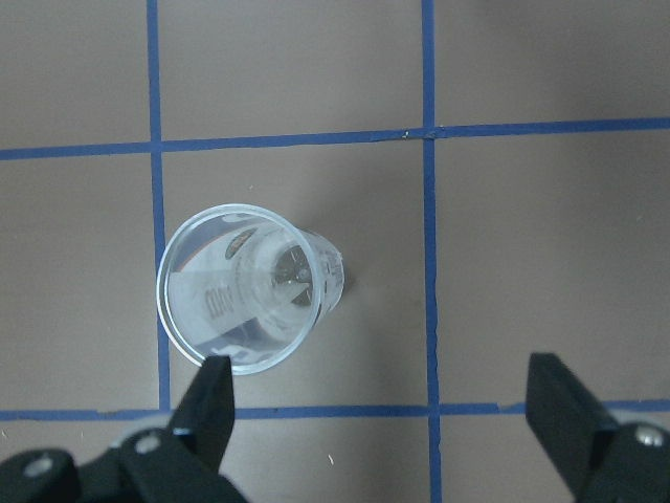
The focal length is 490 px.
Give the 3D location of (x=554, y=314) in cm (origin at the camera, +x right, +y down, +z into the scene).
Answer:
(17.9, 5.6, 41.6)

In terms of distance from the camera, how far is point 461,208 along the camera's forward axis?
421 millimetres

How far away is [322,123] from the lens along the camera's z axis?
1.403 ft

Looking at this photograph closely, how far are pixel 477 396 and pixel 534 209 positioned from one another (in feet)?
0.549

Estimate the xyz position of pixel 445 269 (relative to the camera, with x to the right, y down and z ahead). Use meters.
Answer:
(0.088, 0.017, 0.421)

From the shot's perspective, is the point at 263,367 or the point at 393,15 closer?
the point at 263,367

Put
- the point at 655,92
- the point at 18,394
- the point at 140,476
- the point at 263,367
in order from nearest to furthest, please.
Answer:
the point at 140,476 → the point at 263,367 → the point at 655,92 → the point at 18,394

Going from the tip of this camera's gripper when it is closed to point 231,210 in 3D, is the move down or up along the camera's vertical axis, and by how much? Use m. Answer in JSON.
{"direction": "up", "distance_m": 0.062}

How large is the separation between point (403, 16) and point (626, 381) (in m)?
0.365

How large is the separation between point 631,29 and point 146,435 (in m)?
0.477

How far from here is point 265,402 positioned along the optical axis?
0.431 metres

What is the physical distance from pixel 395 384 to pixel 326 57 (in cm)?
29.0

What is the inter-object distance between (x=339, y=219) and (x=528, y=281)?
6.67 inches

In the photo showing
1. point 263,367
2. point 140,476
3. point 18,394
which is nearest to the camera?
point 140,476

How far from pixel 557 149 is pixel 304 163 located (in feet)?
0.711

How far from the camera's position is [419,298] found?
42.3 centimetres

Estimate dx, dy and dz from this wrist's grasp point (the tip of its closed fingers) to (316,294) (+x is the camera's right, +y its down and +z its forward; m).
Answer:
(-0.027, -0.013, 0.119)

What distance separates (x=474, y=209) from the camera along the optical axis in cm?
42.0

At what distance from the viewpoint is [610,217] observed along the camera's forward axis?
16.26 inches

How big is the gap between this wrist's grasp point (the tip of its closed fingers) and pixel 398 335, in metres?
0.269

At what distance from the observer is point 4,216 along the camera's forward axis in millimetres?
445

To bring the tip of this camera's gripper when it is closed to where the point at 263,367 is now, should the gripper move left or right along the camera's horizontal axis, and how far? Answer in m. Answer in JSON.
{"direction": "left", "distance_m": 0.055}

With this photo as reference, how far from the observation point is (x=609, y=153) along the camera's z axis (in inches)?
16.26

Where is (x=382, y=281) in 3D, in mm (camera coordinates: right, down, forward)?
(34, 28, 425)

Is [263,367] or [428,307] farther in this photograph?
[428,307]

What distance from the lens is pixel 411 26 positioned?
1.386 ft

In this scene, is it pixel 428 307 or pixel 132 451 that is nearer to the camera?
pixel 132 451
